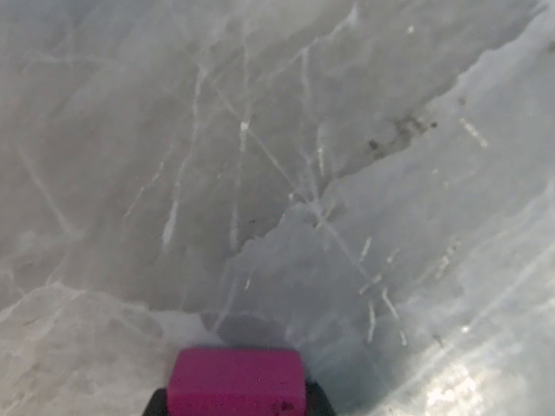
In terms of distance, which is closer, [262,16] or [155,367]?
[262,16]

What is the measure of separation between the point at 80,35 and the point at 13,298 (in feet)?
0.217

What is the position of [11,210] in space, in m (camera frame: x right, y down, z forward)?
(-0.068, 0.000, 0.097)

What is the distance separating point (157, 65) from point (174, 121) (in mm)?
12

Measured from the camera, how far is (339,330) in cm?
9.6

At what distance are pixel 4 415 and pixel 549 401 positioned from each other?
0.451 ft

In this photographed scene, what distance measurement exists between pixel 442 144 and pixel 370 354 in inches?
1.83

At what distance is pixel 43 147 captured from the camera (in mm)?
93

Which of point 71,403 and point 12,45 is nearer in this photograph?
point 12,45

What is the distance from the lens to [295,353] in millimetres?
97

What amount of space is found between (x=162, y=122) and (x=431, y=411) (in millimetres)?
87

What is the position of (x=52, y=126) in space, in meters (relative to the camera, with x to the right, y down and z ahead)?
(-0.054, -0.018, 0.091)

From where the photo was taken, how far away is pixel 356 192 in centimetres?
8.9

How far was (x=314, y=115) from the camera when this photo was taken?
8.6cm

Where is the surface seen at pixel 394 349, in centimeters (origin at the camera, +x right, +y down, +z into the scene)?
(2.6, 2.9, 9.6)

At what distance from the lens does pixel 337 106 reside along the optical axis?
0.085 meters

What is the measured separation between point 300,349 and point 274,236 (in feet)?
0.086

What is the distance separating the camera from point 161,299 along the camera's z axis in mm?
99

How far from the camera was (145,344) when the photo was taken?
0.102 meters

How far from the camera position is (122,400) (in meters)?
0.106
